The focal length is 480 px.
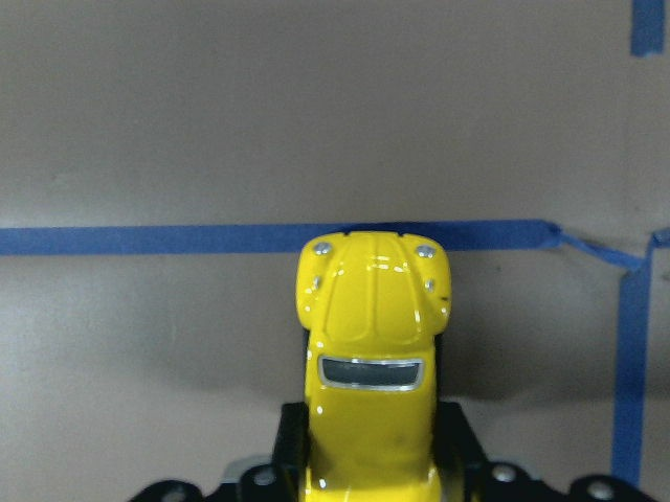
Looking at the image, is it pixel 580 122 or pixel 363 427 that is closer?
pixel 363 427

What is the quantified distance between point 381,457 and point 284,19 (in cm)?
14.3

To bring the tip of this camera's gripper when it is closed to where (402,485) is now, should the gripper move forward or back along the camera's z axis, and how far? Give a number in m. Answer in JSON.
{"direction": "back", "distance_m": 0.021}

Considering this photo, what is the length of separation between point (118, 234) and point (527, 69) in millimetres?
154

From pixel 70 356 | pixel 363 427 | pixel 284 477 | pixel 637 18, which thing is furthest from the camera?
pixel 70 356

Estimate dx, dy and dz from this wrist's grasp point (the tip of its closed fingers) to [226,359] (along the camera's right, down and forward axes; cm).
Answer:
(-5.4, -1.8, 1.9)

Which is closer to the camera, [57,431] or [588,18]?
[588,18]

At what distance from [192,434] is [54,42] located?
0.495ft

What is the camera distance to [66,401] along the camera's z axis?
0.19m

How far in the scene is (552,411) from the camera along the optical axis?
0.17m

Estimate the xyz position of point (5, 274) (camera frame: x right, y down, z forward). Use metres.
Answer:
(-0.125, 0.009, 0.181)

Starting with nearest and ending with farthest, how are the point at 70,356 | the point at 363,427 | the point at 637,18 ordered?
the point at 363,427, the point at 637,18, the point at 70,356

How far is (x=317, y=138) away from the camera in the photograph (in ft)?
0.55

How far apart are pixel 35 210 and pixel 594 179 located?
7.83 inches

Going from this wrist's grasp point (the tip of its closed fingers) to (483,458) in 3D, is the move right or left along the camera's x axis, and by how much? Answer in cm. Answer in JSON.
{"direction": "right", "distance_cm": 2.4}

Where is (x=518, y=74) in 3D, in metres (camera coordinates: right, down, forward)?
(0.060, -0.059, 0.162)

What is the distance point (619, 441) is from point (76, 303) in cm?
20.6

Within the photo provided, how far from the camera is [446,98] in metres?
0.16

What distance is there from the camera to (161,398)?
0.601 ft

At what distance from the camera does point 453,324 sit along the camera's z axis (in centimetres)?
17.3

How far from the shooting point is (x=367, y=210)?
17.0 cm

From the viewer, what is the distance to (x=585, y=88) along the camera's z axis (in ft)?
0.53

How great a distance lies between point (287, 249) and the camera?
0.17m

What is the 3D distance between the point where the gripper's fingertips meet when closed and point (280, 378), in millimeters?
40

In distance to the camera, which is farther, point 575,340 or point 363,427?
point 575,340

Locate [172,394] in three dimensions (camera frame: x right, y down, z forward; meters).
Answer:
(-0.063, 0.055, 0.183)
